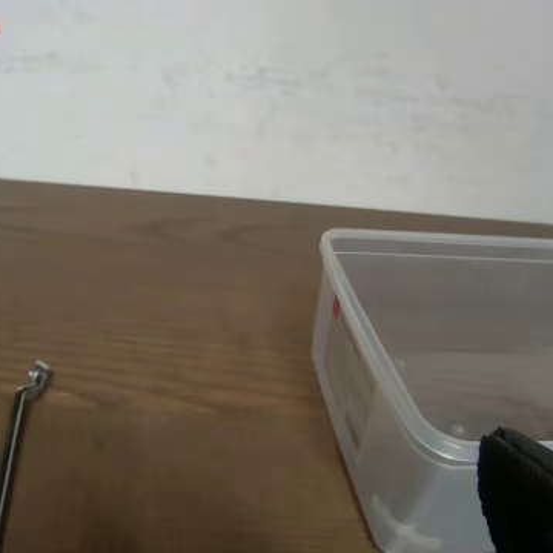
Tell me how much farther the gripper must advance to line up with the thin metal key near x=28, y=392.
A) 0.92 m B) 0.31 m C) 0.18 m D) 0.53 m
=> C
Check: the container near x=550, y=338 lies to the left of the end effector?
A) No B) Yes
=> A
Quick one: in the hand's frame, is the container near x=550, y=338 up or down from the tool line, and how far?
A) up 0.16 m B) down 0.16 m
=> B
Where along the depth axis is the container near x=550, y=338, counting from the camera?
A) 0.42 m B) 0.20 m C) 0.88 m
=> A
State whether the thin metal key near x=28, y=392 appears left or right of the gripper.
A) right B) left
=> B
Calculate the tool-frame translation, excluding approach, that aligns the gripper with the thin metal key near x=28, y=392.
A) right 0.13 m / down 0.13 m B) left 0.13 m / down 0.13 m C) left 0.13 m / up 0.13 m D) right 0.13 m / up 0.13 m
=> B
